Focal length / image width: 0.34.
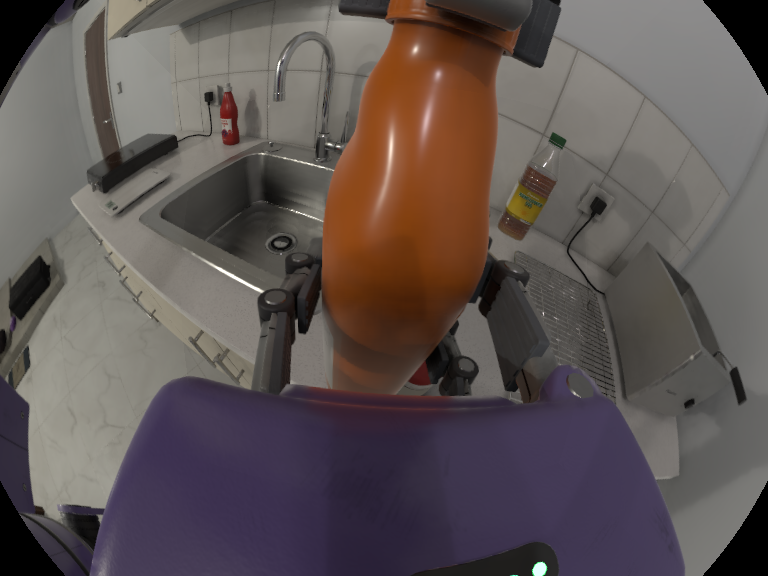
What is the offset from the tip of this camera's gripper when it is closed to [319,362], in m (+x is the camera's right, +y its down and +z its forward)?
(-0.077, 0.100, 0.158)

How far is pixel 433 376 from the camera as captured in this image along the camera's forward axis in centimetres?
12.8

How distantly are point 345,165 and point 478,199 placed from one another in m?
0.04

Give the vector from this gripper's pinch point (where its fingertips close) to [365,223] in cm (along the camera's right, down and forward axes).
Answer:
(-0.2, -0.9, -8.1)

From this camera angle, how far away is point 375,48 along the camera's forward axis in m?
0.45

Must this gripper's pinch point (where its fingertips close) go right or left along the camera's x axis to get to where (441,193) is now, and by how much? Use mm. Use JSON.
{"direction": "right", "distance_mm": 16}

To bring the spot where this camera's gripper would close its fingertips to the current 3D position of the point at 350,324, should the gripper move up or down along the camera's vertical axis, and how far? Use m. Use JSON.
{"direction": "down", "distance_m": 0.020}

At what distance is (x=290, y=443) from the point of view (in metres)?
0.02

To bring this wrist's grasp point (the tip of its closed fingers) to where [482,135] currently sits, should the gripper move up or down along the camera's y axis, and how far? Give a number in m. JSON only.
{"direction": "up", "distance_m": 0.033}

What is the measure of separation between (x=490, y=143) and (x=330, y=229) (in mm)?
54

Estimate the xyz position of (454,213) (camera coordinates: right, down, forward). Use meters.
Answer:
(0.018, -0.019, 0.062)

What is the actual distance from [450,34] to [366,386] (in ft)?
0.49

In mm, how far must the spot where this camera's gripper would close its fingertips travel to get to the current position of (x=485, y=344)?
284

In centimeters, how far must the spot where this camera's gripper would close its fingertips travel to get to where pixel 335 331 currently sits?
5.5

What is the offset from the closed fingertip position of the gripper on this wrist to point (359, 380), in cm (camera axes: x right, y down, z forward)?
(-1.0, 5.4, -2.2)

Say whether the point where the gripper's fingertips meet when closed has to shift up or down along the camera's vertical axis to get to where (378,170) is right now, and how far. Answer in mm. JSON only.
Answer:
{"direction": "up", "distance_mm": 22}

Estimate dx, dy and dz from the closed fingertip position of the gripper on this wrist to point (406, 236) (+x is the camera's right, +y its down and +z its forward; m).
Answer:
(0.008, -0.005, -0.084)

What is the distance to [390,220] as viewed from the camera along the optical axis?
0.205 feet

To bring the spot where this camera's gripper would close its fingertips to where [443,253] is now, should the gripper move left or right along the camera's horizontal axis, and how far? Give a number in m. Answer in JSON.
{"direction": "right", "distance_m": 0.018}

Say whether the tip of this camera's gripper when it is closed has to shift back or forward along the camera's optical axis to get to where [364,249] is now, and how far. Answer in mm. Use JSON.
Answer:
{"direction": "back", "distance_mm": 80}
